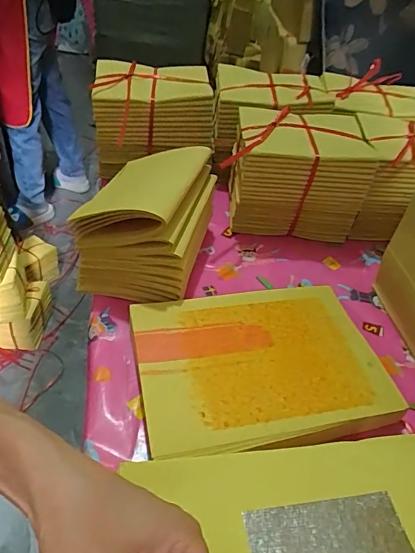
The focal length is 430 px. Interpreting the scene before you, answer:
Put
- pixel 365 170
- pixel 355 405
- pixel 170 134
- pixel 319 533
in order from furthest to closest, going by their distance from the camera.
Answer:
pixel 170 134 → pixel 365 170 → pixel 355 405 → pixel 319 533

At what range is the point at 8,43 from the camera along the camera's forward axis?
1392mm

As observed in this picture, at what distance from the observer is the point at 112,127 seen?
579 mm

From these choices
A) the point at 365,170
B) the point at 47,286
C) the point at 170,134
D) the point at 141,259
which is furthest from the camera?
the point at 47,286

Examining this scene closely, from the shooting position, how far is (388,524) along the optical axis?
284mm

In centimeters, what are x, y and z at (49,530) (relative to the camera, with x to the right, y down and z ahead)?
(-7.6, 12.2, 20.4)

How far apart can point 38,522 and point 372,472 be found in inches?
8.85

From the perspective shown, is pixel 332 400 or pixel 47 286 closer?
pixel 332 400

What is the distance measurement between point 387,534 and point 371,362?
170 millimetres

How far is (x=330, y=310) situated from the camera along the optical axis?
462mm

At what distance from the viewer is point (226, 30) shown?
1887 millimetres

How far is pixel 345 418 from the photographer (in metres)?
0.374

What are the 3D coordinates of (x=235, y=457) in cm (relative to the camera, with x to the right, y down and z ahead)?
(2.0, 12.9, 30.4)

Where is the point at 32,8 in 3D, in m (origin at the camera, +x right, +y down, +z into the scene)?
(-0.560, -0.856, 1.366)

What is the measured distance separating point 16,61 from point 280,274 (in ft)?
4.392

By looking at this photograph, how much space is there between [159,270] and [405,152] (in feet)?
1.116

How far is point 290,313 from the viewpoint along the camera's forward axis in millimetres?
457

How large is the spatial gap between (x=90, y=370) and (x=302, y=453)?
8.34 inches

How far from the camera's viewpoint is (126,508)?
0.217 metres

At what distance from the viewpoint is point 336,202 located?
546mm

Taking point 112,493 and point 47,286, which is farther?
point 47,286

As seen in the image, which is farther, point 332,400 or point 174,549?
point 332,400

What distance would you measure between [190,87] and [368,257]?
33.2 cm
